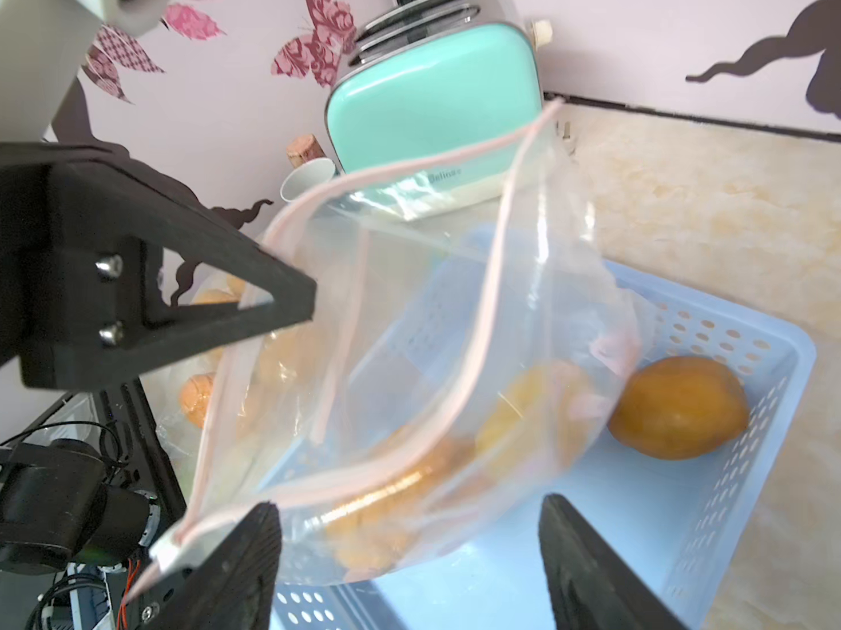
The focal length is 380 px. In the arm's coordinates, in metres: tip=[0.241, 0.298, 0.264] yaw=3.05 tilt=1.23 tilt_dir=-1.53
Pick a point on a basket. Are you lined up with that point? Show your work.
Basket: at (463, 605)
Where the gripper would land if lowered straight down: (527, 624)
Gap right in the picture ~ -0.043 m
Gap up in the picture ~ 0.011 m
Picture right, in the arm's axes = (cos(yaw), sin(yaw)) = (cos(3.05), sin(3.05)) = (-0.996, 0.091)
Picture up, in the arm's axes = (-sin(yaw), cos(yaw)) = (-0.091, -0.996)
Move = gap right * picture right + gap up * picture up = -0.043 * (-0.996, 0.091) + 0.011 * (-0.091, -0.996) = (0.042, -0.015) m
Target = tip + move = (0.241, 0.298) + (0.042, -0.015) = (0.283, 0.283) m
Length of the move = sqrt(0.042**2 + (-0.015)**2) = 0.045 m
Lined up (within 0.02 m)? 0.045 >= 0.02, so no
